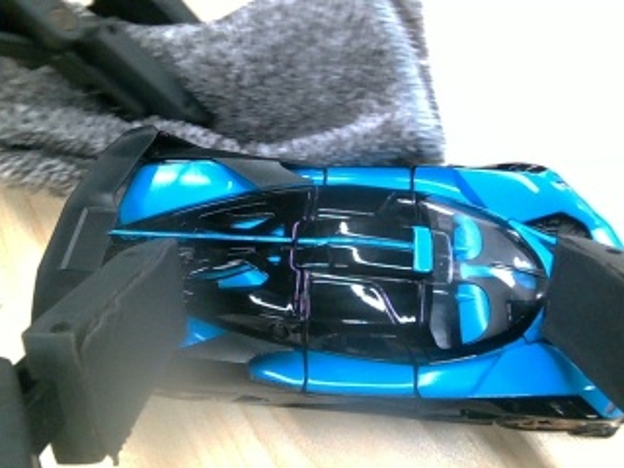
The spot at 106,199 — depth? I need it in millimeters. Tell me briefly.
Answer: 110 mm.
I want to know how far the spot at 178,86 is from the toy car seen at 342,234. I need it in millimeters. Answer in a sentence.
Answer: My estimate is 69 mm.
Guess how far the toy car seen at 342,234 is from the lens. I need it in millimeters. Tell me briefly.
Answer: Around 97 mm.
Compute the depth of the spot at 119,428 in camera coordinates. I need it in millimeters. Tell me briefly.
Answer: Roughly 66 mm from the viewpoint.
